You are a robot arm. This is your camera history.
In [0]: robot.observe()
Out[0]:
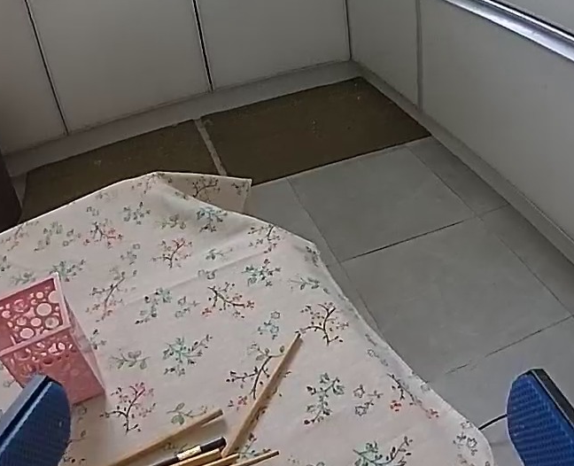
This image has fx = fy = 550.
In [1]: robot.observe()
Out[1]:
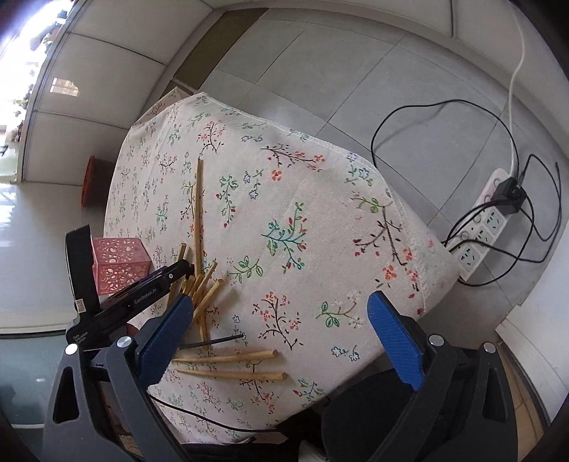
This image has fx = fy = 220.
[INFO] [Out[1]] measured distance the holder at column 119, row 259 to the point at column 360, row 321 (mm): 337
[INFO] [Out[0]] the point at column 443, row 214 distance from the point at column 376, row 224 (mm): 134
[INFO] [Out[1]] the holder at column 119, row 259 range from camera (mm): 273
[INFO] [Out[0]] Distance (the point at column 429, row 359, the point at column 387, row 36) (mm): 792
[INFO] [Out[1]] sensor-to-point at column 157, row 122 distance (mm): 334
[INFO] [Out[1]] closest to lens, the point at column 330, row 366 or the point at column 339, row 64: point at column 330, row 366
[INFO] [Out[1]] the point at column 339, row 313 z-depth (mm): 156
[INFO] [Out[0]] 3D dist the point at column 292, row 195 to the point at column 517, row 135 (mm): 486
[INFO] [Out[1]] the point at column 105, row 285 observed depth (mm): 260
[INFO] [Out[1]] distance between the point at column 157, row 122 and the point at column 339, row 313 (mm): 435
